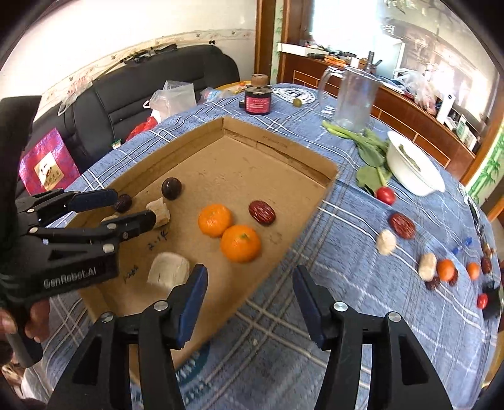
Locate the tangerine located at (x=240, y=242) in 3D relative to the camera. Output x, y, z in mm, where the axes are x right, y down, z forward. -> -7, 22, 166
